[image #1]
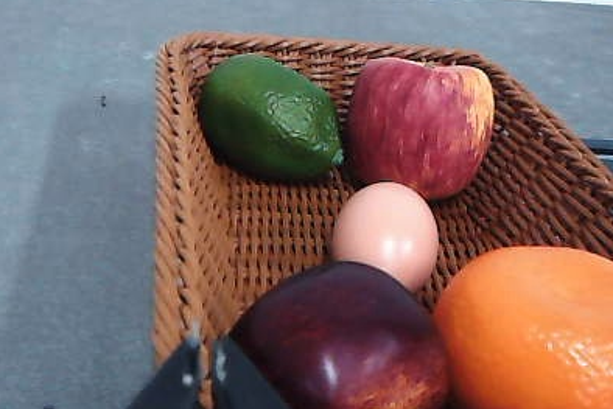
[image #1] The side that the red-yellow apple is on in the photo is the right.
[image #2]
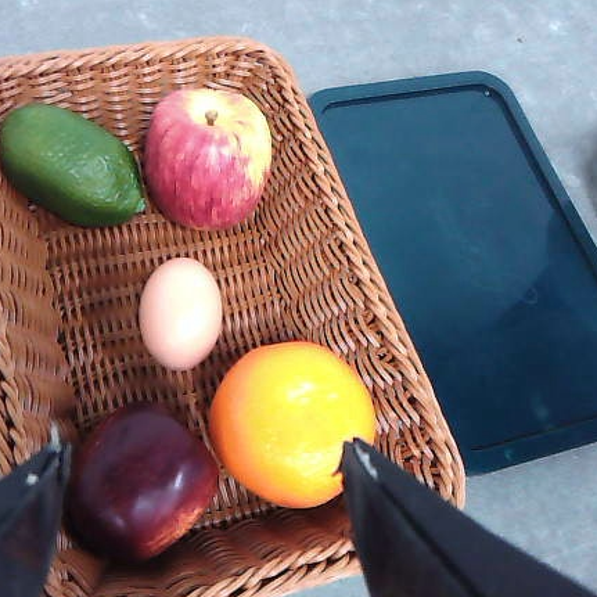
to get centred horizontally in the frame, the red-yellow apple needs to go right.
